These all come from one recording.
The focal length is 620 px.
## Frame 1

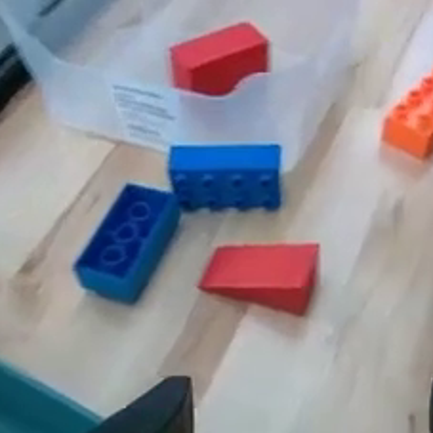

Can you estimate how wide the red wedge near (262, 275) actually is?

3.2 cm.

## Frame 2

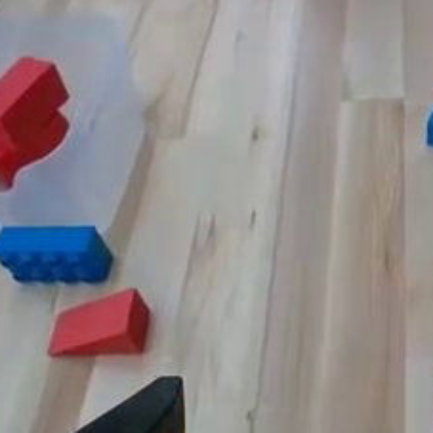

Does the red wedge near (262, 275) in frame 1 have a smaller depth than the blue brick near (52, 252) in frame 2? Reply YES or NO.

YES.

